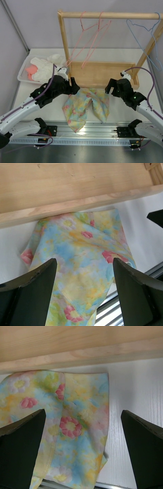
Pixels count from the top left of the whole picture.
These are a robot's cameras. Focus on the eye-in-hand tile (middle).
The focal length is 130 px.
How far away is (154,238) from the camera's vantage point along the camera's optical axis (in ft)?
1.58

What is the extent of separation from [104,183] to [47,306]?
1.322ft

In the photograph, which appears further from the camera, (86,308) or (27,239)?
(27,239)

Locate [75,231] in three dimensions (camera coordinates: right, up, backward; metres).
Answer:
(-0.014, 0.031, -0.311)

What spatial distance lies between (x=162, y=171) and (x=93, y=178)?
0.887 feet

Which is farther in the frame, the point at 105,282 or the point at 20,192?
the point at 20,192

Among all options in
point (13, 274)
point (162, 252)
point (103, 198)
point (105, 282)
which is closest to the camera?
point (105, 282)

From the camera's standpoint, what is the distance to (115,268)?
135 mm

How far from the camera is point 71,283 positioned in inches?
9.90

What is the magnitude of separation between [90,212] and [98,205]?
0.104ft

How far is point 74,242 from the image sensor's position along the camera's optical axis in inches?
10.75

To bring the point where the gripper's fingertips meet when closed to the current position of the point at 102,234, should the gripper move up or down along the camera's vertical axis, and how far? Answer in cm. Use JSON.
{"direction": "up", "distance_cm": 4.5}

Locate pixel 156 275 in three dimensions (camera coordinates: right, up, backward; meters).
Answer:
(0.271, -0.111, -0.461)

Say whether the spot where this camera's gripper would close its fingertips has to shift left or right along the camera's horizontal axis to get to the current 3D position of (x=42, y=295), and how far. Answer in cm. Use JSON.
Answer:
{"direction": "left", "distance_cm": 3.3}

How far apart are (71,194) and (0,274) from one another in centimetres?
26.7

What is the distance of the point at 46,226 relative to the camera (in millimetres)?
298

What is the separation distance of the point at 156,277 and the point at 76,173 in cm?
43.8

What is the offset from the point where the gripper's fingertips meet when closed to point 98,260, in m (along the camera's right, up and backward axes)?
(0.031, -0.013, -0.106)

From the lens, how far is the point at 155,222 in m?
0.27

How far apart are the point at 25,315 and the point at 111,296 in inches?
13.92

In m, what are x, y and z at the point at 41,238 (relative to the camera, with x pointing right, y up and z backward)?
(-0.085, 0.014, -0.285)

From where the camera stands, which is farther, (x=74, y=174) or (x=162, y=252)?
(x=162, y=252)

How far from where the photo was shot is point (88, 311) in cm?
25.6

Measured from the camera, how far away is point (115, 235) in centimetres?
40.7

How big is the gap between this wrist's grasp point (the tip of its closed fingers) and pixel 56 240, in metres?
0.14

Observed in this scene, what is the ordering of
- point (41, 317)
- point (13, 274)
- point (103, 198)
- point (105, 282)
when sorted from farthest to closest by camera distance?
point (103, 198) > point (13, 274) > point (105, 282) > point (41, 317)

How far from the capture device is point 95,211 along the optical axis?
39.7cm
